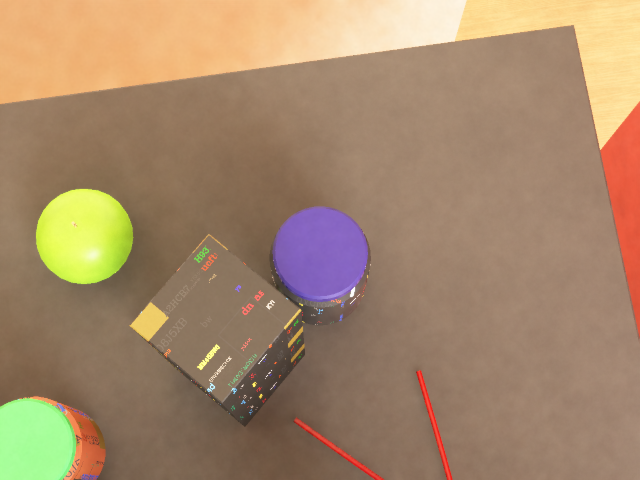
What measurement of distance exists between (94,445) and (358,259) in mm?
250

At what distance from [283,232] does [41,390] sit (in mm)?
256

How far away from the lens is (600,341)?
3.136 ft

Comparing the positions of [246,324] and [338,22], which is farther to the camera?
[338,22]

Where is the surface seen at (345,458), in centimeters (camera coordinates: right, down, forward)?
(2.1, 17.7, 93.1)

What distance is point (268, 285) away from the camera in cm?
73.0

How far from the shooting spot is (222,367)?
2.358ft

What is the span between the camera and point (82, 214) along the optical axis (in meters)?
0.91

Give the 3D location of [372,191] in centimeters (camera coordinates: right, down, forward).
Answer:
(4.5, -4.2, 98.4)

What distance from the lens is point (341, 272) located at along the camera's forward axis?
850mm

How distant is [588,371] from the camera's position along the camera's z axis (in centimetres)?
95.0

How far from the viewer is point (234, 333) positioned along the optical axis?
72.3 cm

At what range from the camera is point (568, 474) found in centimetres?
93.2

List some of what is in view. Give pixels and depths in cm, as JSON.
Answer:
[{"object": "jar", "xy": [321, 263], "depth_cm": 85.2}]

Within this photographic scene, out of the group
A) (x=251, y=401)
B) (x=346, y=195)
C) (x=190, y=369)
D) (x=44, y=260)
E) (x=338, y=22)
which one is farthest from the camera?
(x=338, y=22)

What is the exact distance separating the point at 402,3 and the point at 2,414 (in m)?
0.90

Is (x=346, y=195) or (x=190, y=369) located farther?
(x=346, y=195)

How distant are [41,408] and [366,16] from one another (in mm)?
889
